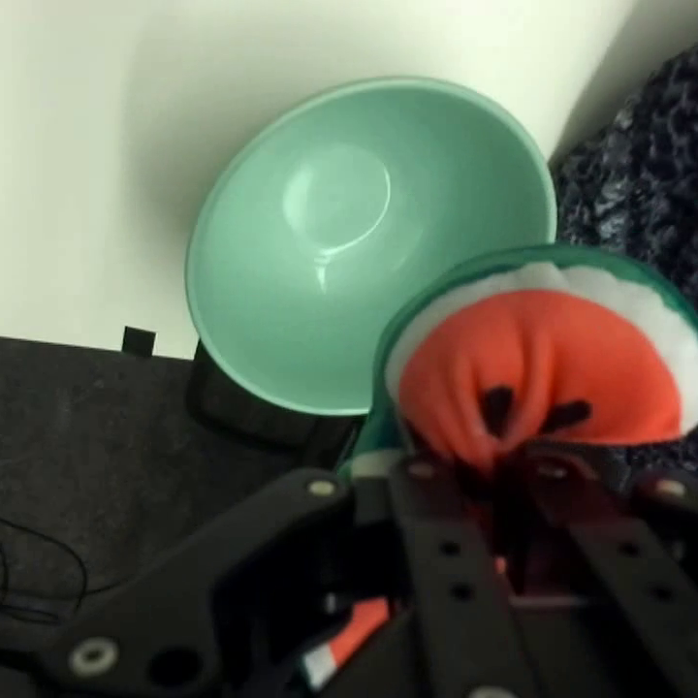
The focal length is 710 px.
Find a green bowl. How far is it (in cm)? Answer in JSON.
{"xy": [390, 182], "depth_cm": 37.4}
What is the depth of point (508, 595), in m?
0.090
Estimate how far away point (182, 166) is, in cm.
36.1
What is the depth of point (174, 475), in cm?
155.1
